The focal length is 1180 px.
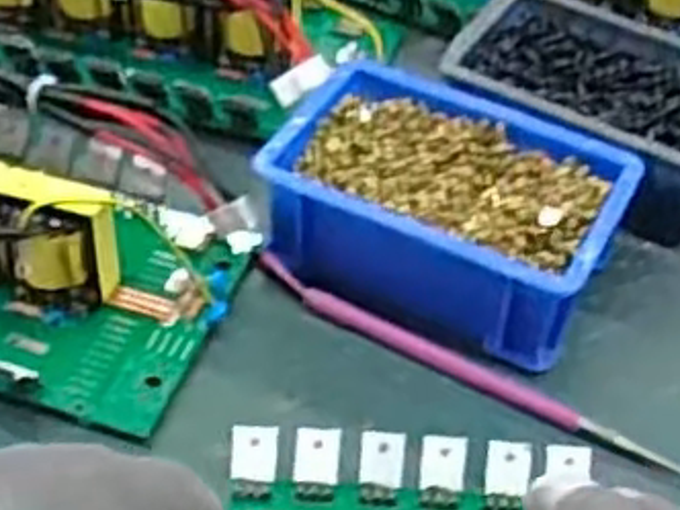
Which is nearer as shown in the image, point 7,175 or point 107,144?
point 7,175

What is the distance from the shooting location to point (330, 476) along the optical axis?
1.409ft

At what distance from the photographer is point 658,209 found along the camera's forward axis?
1.790ft

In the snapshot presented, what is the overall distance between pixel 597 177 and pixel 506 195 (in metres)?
0.041

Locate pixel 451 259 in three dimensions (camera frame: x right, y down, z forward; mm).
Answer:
(45, 2, 477)

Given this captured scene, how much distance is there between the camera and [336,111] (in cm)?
53.6

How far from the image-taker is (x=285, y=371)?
19.32 inches

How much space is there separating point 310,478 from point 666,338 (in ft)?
0.595

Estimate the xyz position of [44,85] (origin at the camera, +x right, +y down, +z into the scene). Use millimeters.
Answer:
(-129, -74, 523)

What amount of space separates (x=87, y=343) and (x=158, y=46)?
20.6 cm

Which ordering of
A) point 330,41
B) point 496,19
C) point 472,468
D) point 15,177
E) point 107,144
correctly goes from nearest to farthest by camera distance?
point 472,468 < point 15,177 < point 107,144 < point 496,19 < point 330,41

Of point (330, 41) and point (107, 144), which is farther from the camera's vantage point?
point (330, 41)

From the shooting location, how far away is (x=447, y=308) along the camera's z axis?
0.496m

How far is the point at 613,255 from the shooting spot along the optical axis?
21.58 inches

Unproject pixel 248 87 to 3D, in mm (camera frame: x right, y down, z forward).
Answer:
(-46, -85, 608)

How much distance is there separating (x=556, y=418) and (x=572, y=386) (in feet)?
0.092

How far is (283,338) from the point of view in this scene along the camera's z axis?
1.642 ft

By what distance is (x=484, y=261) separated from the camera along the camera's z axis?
18.44 inches

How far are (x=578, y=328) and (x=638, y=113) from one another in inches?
4.78

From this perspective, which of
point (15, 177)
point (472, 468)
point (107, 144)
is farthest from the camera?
point (107, 144)

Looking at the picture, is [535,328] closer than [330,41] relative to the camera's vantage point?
Yes

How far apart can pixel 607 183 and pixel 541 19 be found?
5.20 inches

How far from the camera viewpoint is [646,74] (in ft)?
1.919
